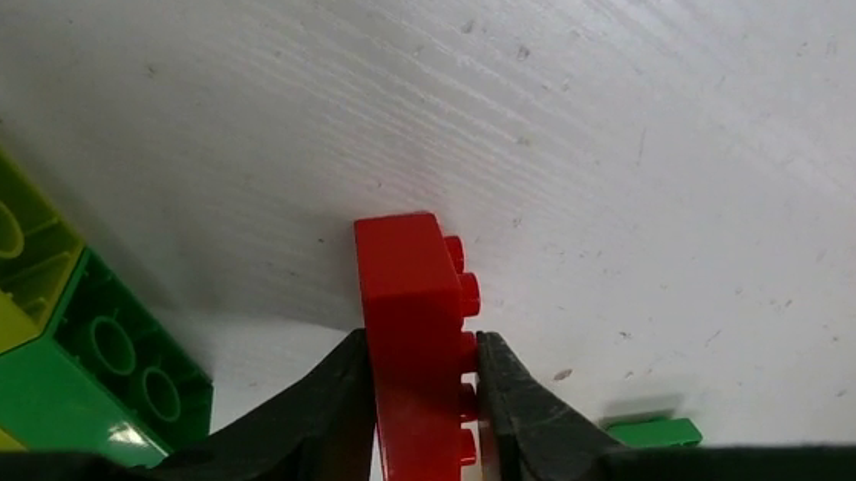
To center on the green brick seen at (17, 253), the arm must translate left.
